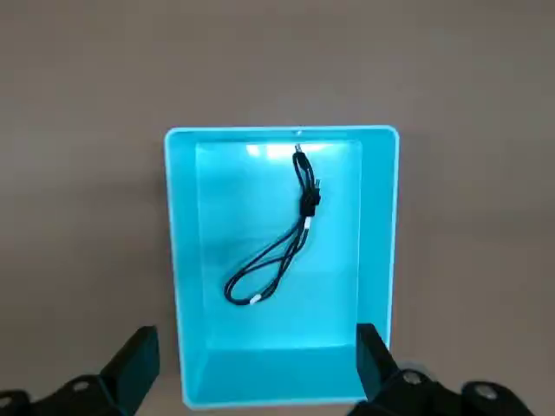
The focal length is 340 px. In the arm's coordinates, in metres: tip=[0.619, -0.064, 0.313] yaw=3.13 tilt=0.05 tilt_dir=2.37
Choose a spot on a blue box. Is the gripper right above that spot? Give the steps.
Blue box: pixel (282, 350)
Spot straight below the gripper: (265, 216)
Error right in the image ≈ 0.022 m
Error up in the image ≈ -0.198 m
Image right, in the arm's axes = (cos(yaw), sin(yaw)) = (cos(3.13), sin(3.13)) = (-1.000, 0.012)
Image up, in the arm's axes = (-sin(yaw), cos(yaw)) = (-0.012, -1.000)
Move = error right × image right + error up × image up = 0.022 × (-1.000, 0.012) + (-0.198) × (-0.012, -1.000) = (-0.020, 0.198) m
New position = tip + move = (0.619, -0.064) + (-0.020, 0.198) = (0.599, 0.134) m
Length of the move = √((-0.020)² + 0.198²) = 0.199 m
Lined up (within 0.02 m)? 0.199 ≥ 0.02, so no
